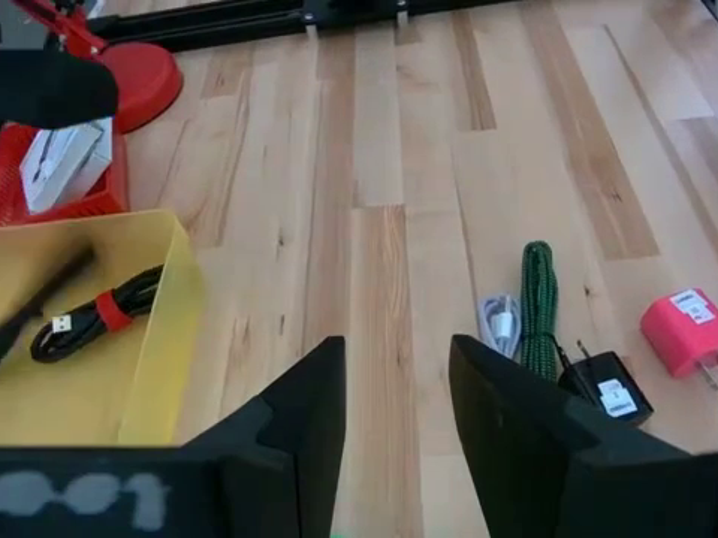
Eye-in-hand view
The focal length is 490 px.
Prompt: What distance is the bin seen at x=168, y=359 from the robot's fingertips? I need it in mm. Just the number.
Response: 249

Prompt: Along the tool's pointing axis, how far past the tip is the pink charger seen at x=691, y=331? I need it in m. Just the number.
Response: 0.149

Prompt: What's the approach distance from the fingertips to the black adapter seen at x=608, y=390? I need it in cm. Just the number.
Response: 12.9

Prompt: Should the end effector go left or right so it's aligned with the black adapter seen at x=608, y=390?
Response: right

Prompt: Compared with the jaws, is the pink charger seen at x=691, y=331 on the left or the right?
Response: right

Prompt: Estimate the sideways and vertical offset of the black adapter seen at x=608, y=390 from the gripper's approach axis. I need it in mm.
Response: right by 126 / down by 95

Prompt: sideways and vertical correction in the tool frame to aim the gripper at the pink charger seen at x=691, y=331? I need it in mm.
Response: right by 179 / down by 68

